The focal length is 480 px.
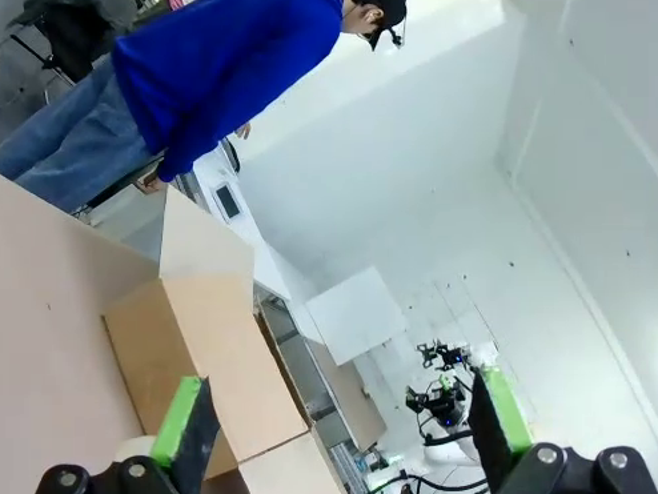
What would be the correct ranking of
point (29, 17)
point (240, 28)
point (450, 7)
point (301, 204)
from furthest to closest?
1. point (301, 204)
2. point (450, 7)
3. point (29, 17)
4. point (240, 28)

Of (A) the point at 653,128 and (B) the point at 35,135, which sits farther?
(A) the point at 653,128

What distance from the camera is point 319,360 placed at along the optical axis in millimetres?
2209

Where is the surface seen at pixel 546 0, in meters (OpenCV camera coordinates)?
(1.105, -1.218, 2.035)

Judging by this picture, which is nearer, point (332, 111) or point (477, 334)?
point (332, 111)

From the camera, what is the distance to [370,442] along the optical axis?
234.9 cm

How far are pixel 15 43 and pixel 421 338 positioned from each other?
124.81 inches

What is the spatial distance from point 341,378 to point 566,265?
1786 millimetres

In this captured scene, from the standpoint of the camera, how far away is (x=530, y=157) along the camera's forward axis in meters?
2.98

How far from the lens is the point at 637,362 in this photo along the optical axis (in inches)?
109.82

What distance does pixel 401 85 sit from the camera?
2.27 metres

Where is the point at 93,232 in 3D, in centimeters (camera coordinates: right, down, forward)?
(-35.1, -2.0, 66.5)

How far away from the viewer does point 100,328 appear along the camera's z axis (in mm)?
557

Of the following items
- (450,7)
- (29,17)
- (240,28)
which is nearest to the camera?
(240,28)

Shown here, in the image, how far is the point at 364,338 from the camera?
96.85 inches

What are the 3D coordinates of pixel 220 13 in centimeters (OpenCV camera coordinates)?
(-27.4, -59.7, 112.0)

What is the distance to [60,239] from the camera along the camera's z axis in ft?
1.85

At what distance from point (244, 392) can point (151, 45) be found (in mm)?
961

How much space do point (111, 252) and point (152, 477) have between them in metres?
0.66

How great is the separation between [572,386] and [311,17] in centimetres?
287.4

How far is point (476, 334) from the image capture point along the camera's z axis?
3.10m

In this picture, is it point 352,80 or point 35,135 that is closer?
point 35,135

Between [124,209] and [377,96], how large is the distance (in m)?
1.40
